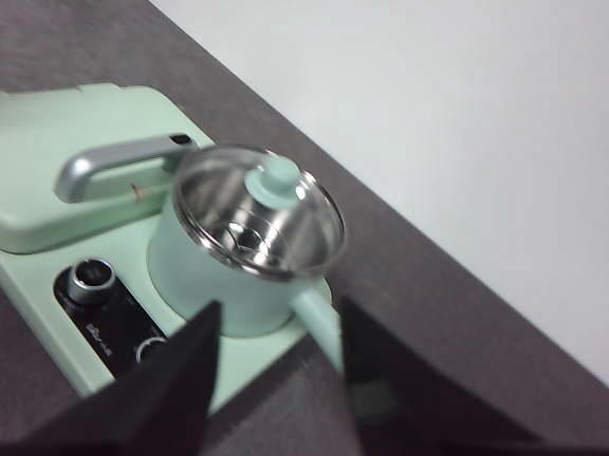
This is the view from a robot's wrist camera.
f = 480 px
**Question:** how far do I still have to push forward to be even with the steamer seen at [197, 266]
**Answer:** around 0.218 m

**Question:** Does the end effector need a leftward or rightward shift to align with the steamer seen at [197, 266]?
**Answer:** left

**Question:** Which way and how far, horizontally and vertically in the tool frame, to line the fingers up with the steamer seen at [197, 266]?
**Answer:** 0.063 m left / 0.107 m down

